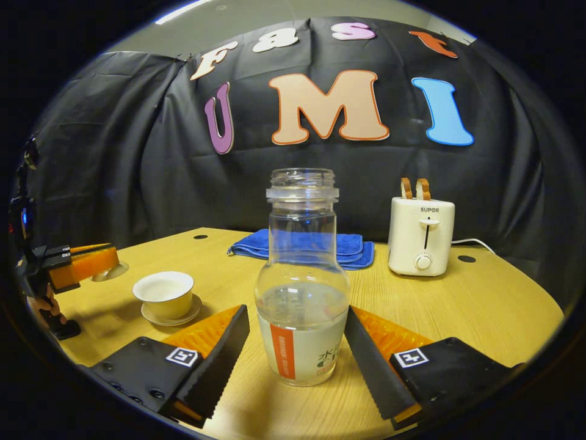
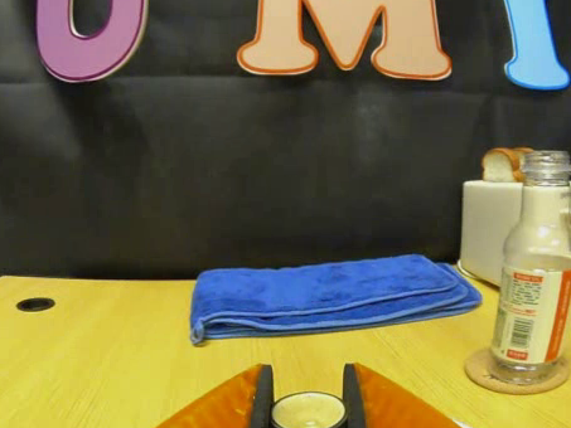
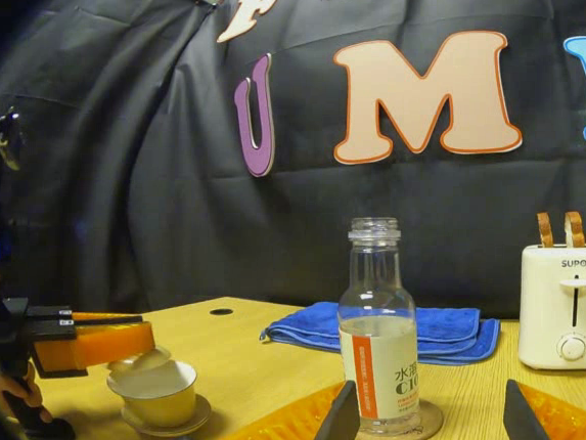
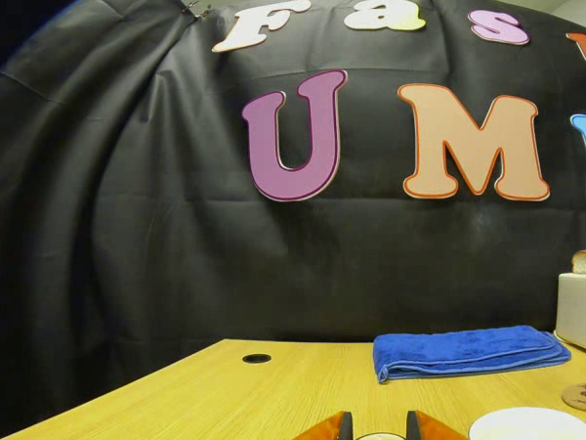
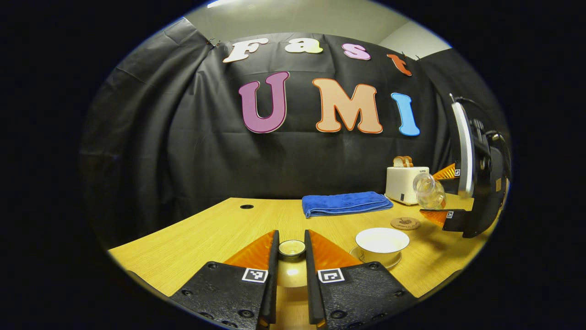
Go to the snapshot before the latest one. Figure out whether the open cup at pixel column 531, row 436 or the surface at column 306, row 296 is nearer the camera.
The open cup at pixel column 531, row 436.
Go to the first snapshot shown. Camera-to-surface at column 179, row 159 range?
Approx. 807 mm.
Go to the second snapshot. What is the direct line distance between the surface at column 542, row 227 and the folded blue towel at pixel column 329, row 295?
Approx. 285 mm.
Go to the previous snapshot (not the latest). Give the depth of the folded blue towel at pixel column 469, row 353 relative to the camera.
Approx. 399 mm.
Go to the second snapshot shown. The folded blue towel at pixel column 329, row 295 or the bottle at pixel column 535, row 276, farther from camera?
The folded blue towel.
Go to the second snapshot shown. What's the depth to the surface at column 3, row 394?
Approx. 225 mm.
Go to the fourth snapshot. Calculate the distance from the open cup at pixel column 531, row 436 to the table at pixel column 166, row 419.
Approx. 346 mm.
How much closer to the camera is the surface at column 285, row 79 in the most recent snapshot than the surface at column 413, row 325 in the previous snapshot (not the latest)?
77 mm.
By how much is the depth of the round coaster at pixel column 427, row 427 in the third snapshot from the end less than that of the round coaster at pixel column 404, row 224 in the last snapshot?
68 mm.
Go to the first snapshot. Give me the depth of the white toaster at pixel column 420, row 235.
Approx. 289 mm.
